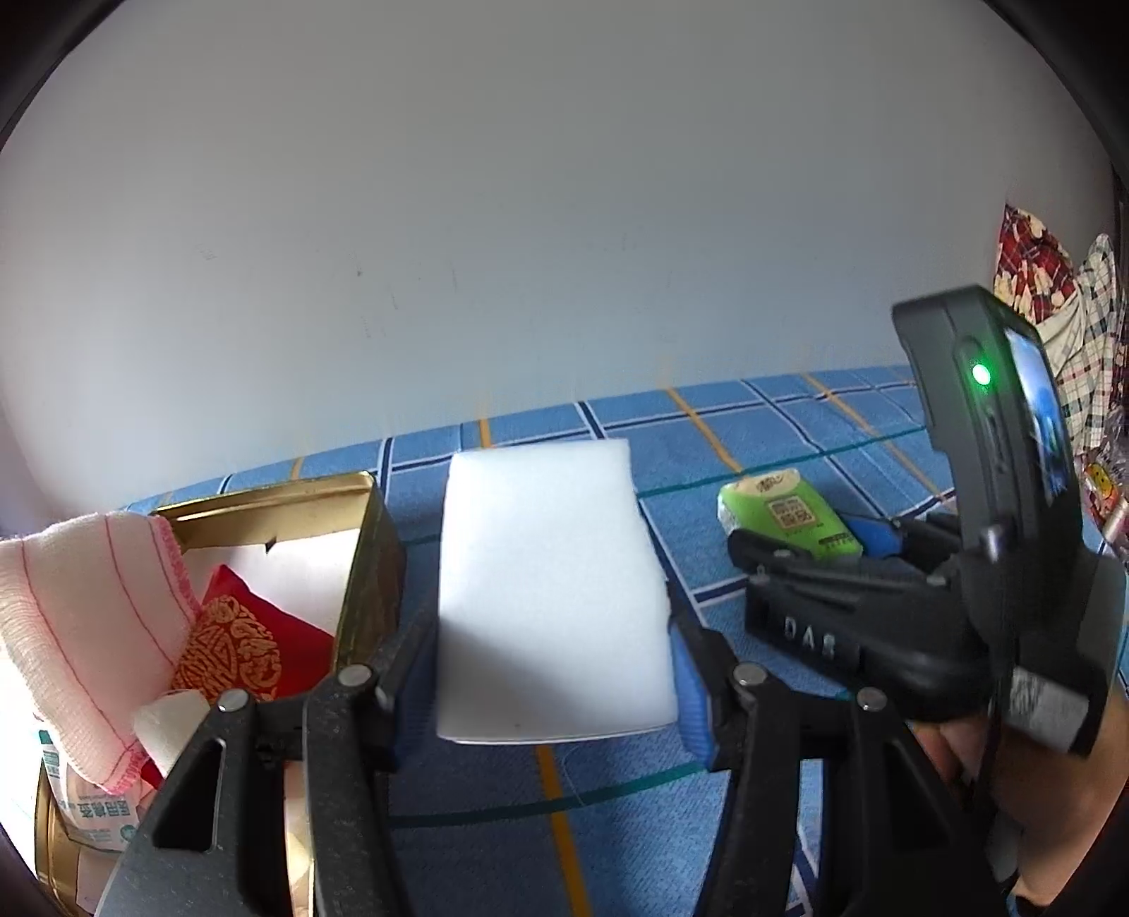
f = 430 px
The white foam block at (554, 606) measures 58 millimeters across.
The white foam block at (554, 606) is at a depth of 104 millimeters.
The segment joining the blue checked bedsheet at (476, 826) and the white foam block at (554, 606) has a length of 105 millimeters.
